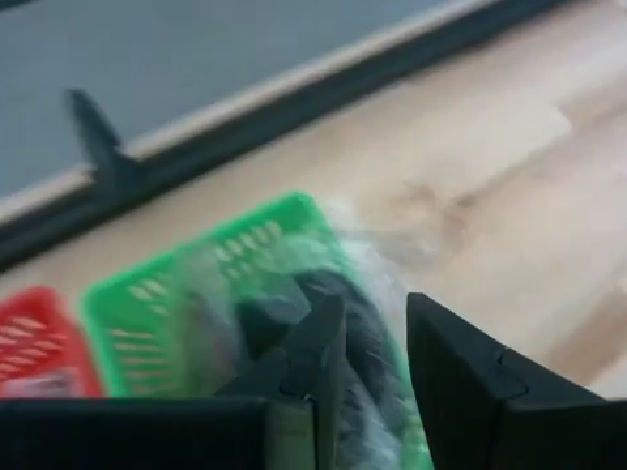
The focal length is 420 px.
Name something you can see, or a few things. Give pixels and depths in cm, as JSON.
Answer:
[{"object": "tray", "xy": [152, 320], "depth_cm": 22.6}]

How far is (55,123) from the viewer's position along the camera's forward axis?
51.60 inches

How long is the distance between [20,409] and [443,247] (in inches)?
9.64

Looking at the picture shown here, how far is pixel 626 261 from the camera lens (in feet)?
0.829

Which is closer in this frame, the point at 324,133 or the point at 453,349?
the point at 453,349

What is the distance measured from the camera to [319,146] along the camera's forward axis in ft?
0.923

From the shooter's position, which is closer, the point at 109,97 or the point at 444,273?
the point at 444,273

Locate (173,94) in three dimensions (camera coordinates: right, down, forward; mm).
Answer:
(-432, -435, 1341)

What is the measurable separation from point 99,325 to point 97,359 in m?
0.017

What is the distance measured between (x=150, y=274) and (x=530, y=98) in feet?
0.911

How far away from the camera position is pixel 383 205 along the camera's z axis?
0.874 ft

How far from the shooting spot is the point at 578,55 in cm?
31.1

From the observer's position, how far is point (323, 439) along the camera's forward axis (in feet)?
0.210

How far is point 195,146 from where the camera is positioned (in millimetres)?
265

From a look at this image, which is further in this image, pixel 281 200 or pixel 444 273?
pixel 444 273

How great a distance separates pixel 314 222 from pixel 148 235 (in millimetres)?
115

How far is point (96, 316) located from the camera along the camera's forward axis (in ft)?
0.615

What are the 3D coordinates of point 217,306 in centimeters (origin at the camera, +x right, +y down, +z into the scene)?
(-4.6, 3.4, 20.8)
